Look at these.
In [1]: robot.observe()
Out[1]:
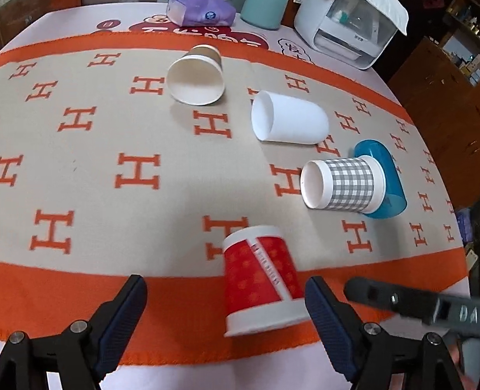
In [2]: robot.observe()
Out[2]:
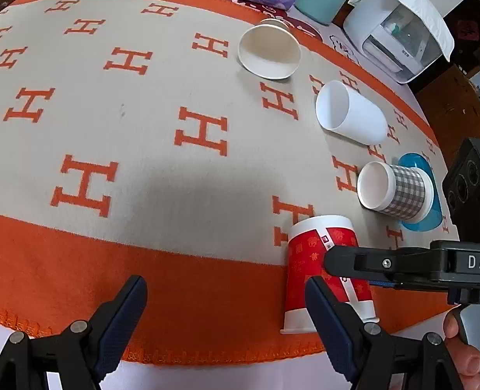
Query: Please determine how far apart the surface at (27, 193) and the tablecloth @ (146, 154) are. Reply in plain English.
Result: The real-world distance between the surface at (27, 193) and the tablecloth @ (146, 154) is approximately 10.1 centimetres.
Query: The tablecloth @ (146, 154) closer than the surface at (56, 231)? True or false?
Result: false
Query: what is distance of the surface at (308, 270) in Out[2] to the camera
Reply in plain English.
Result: Seen from the camera, the surface at (308, 270) in Out[2] lies at a depth of 15.2 centimetres.
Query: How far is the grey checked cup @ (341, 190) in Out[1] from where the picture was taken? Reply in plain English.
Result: From the lens, the grey checked cup @ (341, 190) in Out[1] is about 23.8 centimetres away.
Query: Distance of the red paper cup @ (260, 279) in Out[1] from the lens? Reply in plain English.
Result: The picture puts the red paper cup @ (260, 279) in Out[1] at a depth of 15.7 centimetres.
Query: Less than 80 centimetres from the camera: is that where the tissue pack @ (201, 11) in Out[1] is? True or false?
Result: true
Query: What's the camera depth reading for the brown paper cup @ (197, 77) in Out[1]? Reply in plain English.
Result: In camera coordinates, the brown paper cup @ (197, 77) in Out[1] has a depth of 27.6 centimetres.
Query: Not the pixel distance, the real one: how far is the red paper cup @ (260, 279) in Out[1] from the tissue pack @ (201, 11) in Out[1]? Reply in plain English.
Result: The Euclidean distance from the red paper cup @ (260, 279) in Out[1] to the tissue pack @ (201, 11) in Out[1] measures 54.3 centimetres.
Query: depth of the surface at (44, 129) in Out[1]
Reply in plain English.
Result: The z-distance from the camera to the surface at (44, 129) in Out[1] is 21.7 centimetres.
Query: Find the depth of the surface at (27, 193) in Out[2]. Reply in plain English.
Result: The surface at (27, 193) in Out[2] has a depth from the camera of 12.5 centimetres.
